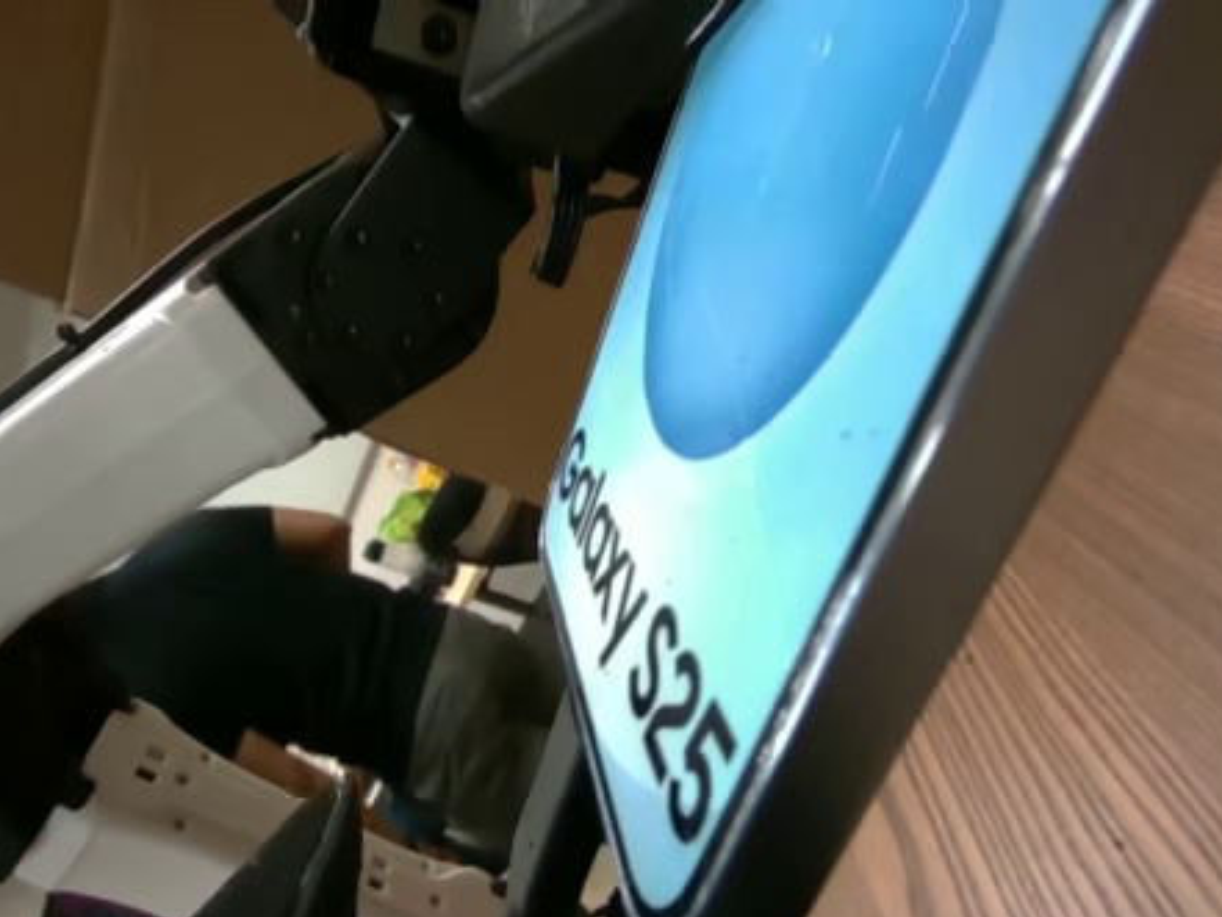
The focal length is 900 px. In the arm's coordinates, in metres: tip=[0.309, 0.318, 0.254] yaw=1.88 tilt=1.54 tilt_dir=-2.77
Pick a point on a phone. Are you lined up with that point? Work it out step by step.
Phone: at (838, 364)
Going straight down, the gripper lands: right of the image
Offset right in the image ~ 0.061 m (measured in the arm's xy plane; from this camera angle, the point appears left of the landing spot)
Offset up in the image ~ -0.017 m
Image right, in the arm's axes = (cos(yaw), sin(yaw)) = (cos(1.88), sin(1.88)) = (-0.304, 0.953)
Image up, in the arm's axes = (-sin(yaw), cos(yaw)) = (-0.953, -0.304)
Move = offset right * image right + offset up * image up = 0.061 * (-0.304, 0.953) + (-0.017) * (-0.953, -0.304) = (-0.002, 0.063) m
Target = tip + move = (0.309, 0.318) + (-0.002, 0.063) = (0.307, 0.381) m
Length of the move = sqrt((-0.002)**2 + 0.063**2) = 0.063 m
Lined up (within 0.02 m)? 0.063 >= 0.02, so no
